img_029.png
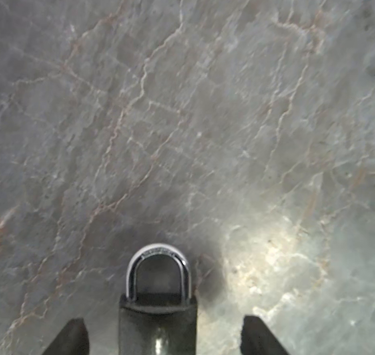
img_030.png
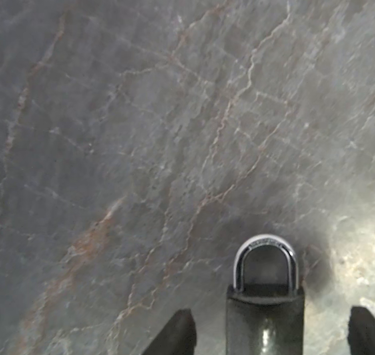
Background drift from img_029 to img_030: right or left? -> right
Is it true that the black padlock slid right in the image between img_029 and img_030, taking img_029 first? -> yes
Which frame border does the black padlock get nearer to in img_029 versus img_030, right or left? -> left
